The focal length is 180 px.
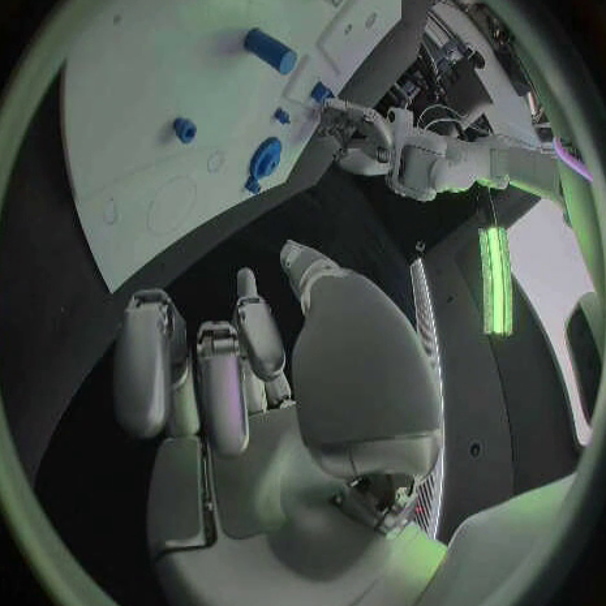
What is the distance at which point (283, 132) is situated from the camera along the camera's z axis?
0.742 feet

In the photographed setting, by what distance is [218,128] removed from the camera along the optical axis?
4.95 inches

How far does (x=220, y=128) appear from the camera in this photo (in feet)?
0.423

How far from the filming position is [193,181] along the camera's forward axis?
0.152 m

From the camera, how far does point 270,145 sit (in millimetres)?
210

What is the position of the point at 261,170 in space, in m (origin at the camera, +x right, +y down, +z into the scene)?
(-0.062, -0.163, 0.235)

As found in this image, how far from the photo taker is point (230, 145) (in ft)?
0.522

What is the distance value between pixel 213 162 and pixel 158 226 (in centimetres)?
8.3

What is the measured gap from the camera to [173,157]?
0.107m

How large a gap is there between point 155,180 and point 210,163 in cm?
6.7

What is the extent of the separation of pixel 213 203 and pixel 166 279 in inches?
5.07

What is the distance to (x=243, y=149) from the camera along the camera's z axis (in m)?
0.183

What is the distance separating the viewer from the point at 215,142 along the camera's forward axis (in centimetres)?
13.9

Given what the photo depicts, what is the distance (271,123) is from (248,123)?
0.155 feet

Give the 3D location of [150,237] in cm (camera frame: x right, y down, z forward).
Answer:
(-16.6, -5.8, 14.3)

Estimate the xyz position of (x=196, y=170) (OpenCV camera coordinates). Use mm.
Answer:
(-111, -112, 143)
